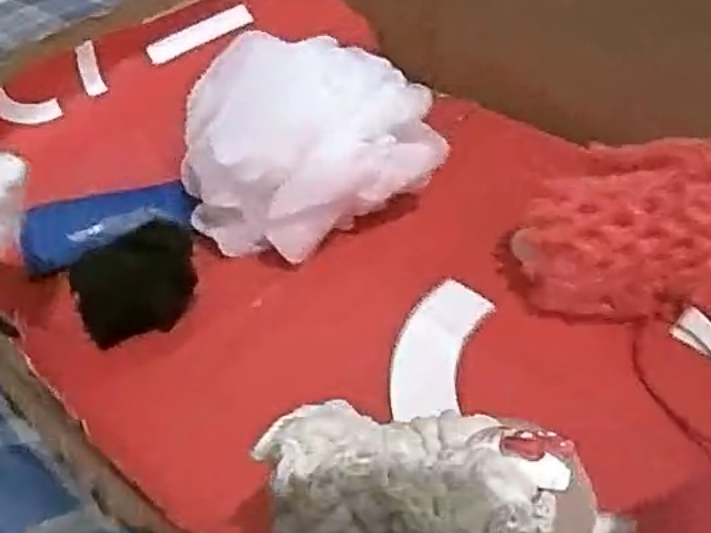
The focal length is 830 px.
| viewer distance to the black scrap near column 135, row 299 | 26.1 centimetres |
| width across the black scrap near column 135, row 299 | 4.2 centimetres |
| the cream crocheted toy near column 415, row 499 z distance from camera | 11.8 centimetres |
